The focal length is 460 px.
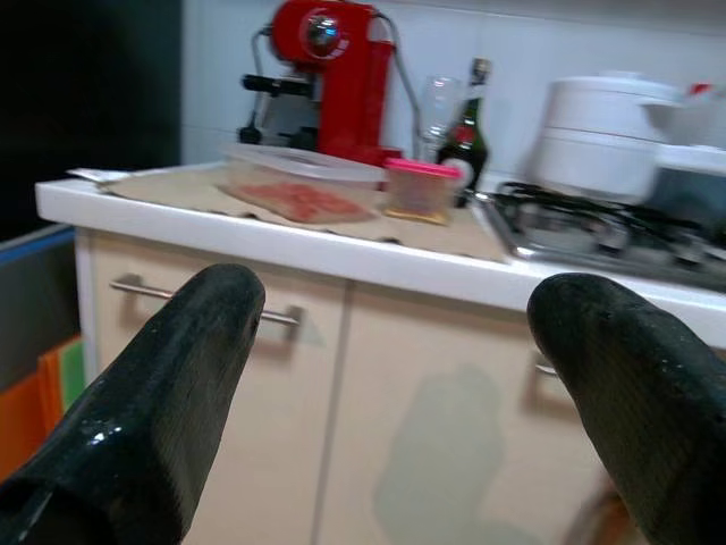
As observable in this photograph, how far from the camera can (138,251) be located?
0.45m

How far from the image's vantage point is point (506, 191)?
2.503 feet

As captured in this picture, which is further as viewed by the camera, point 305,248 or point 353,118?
point 353,118

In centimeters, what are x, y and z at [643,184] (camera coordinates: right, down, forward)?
(42.3, -12.7, 68.2)

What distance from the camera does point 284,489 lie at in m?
0.52

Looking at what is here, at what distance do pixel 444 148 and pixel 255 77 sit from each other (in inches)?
14.37

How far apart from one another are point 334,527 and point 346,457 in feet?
0.34

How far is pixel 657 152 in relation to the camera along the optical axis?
0.66m

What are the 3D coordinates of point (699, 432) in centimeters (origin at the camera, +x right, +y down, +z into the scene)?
(4.4, 2.1, 5.9)

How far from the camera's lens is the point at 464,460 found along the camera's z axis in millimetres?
475

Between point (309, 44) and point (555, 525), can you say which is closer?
point (555, 525)

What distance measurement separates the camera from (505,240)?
501 mm

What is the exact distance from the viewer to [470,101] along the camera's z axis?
2.648 ft

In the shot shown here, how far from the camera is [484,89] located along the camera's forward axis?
85.7cm

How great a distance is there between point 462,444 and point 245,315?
43.6cm

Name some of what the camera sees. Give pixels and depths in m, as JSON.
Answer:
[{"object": "coffee machine", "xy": [334, 75], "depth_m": 0.728}]

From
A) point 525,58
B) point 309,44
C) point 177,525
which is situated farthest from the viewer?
point 525,58

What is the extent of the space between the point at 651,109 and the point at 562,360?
2.295 ft
